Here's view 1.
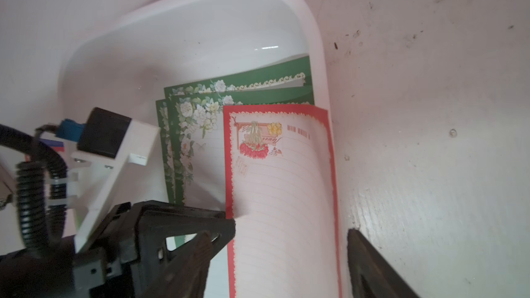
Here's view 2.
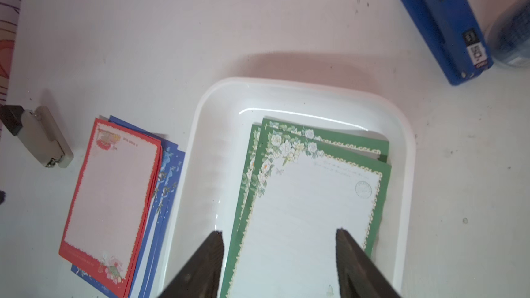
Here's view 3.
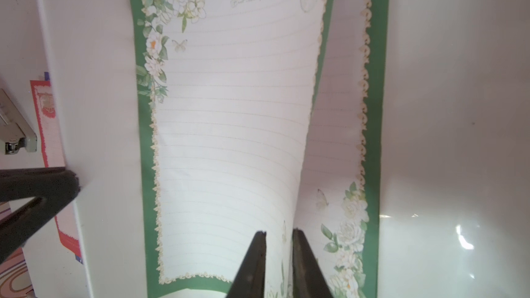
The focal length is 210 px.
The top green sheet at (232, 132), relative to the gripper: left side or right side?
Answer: Left.
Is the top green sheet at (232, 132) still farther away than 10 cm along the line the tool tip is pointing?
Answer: No.
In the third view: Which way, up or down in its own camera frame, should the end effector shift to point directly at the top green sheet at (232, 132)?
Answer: Up.
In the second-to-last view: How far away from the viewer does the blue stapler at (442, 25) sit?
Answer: 24.0 cm.
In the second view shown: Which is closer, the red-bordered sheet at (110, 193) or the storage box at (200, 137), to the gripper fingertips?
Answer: The storage box.
